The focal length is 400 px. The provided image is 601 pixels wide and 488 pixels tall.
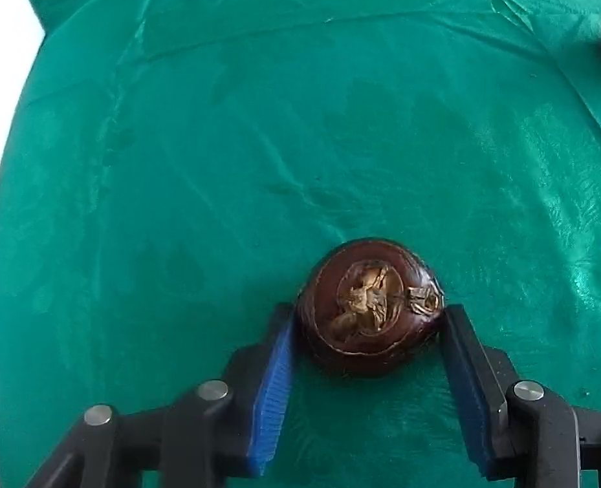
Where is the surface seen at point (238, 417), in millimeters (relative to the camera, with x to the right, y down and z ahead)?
(-14, 36, 77)

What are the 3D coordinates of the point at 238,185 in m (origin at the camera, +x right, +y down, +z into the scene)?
(-0.025, -0.023, 0.159)

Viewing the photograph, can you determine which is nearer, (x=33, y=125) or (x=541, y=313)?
(x=541, y=313)

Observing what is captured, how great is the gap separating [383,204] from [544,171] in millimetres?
73

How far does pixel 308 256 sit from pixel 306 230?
0.035 ft

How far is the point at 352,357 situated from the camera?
0.11m

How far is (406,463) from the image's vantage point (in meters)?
0.11

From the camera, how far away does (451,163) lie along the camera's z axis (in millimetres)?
151

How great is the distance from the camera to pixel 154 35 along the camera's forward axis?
0.707 feet

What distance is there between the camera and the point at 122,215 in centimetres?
16.0

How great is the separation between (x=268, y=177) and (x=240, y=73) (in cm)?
6.8

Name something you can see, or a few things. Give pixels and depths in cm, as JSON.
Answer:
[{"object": "dark brown mangosteen", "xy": [371, 324], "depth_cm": 10.8}, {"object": "green-clothed bench", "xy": [308, 95], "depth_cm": 17.6}]

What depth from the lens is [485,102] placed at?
6.42 inches

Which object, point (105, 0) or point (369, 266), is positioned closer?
point (369, 266)

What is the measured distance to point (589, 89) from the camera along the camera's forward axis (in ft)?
0.53

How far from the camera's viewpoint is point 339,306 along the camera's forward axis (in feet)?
0.36

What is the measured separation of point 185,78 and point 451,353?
179mm

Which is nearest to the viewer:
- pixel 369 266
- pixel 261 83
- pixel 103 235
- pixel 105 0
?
pixel 369 266
